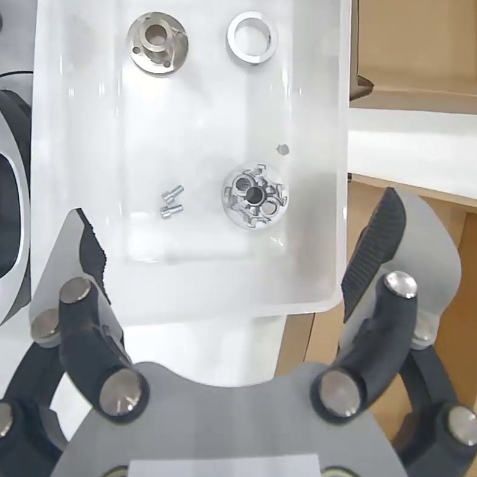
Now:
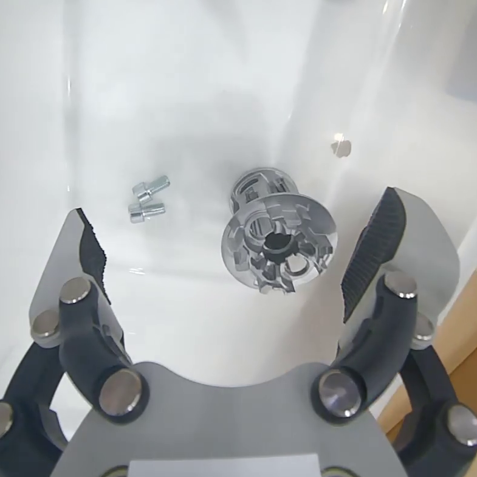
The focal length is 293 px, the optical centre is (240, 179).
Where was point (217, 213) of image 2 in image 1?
[217, 207]
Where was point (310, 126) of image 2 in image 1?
[259, 140]
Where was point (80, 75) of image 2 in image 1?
[124, 135]
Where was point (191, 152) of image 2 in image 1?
[193, 169]
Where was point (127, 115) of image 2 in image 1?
[152, 153]
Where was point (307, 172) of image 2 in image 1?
[266, 168]
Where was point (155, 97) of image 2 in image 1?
[167, 140]
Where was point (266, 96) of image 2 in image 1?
[230, 128]
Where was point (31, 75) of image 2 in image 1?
[96, 139]
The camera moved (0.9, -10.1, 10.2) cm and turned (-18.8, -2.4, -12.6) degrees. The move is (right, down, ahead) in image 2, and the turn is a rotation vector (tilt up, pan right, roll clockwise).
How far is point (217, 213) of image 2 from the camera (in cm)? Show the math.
Same point in image 1: (217, 207)
Lens distortion: small
Without the rotation = (217, 207) rotated by (18.8, 2.4, 12.6) degrees = (234, 106)
Shift in y = 106 − 213 = -107 px
Pixels from centre = 106 − 179 = -73 px
Depth = (focal length × move down − pixels from centre × move ahead) ÷ shift = (293 × (-10.1) − (-73) × 10.2) ÷ (-107) = (-2959.3 − (-744.6)) ÷ (-107) = -2214.7 ÷ (-107) = 20.7 cm
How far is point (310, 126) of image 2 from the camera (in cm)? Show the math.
Same point in image 1: (259, 140)
Lens distortion: small
Without the rotation = (259, 140) rotated by (18.8, 2.4, 12.6) degrees = (294, 41)
Shift in y = 41 − 126 = -85 px
Pixels from centre = 41 − 179 = -138 px
Depth = (focal length × move down − pixels from centre × move ahead) ÷ shift = (293 × (-10.1) − (-138) × 10.2) ÷ (-85) = (-2959.3 − (-1407.6)) ÷ (-85) = -1551.7 ÷ (-85) = 18.3 cm
